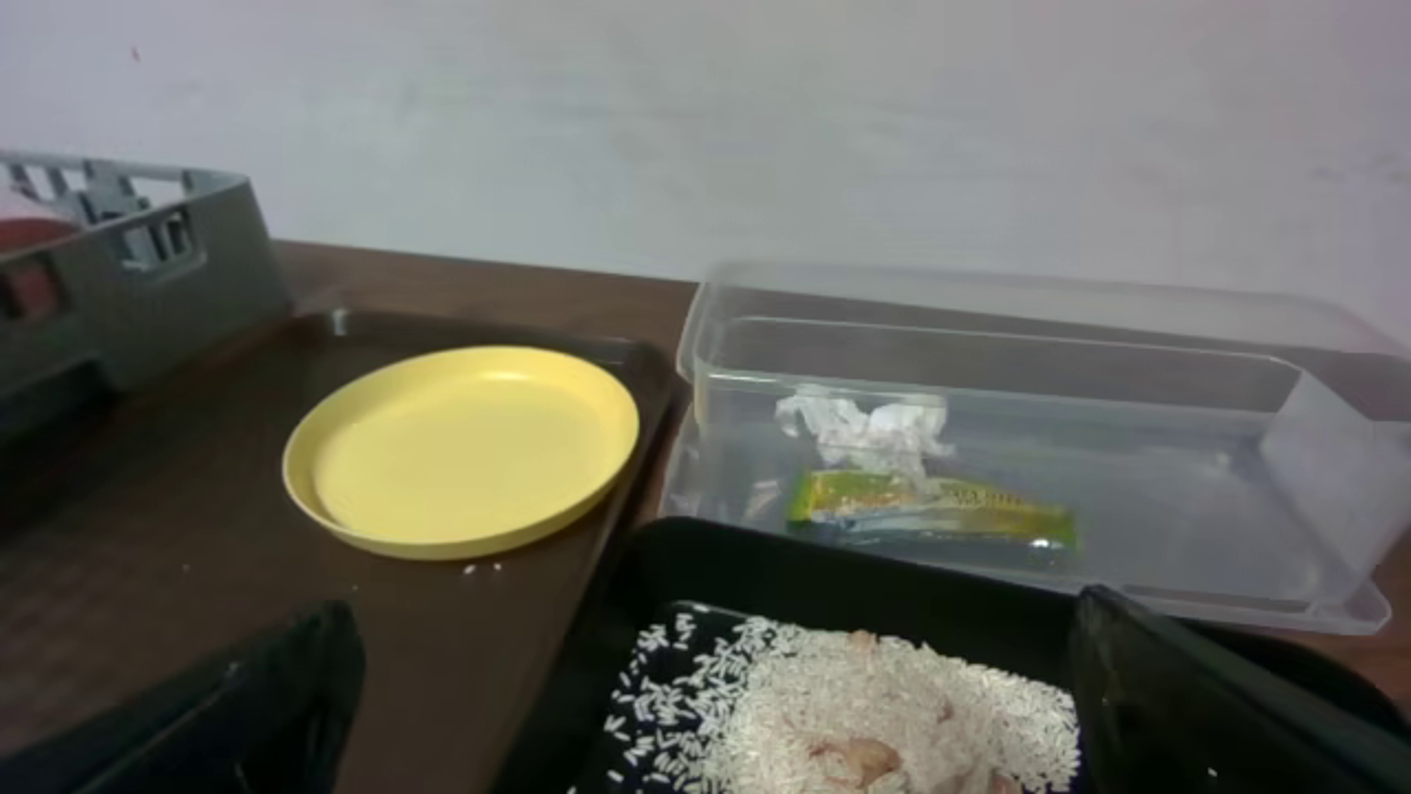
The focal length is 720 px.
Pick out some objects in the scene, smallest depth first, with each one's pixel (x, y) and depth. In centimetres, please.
- white rice: [757, 711]; 26.3 cm
- black tray: [666, 567]; 30.7 cm
- brown serving tray: [175, 539]; 33.8 cm
- yellow green snack wrapper: [854, 501]; 34.4 cm
- crumpled white tissue: [891, 437]; 37.0 cm
- clear plastic container: [1226, 457]; 39.6 cm
- yellow plate: [481, 451]; 40.0 cm
- gray plastic basket: [164, 265]; 47.3 cm

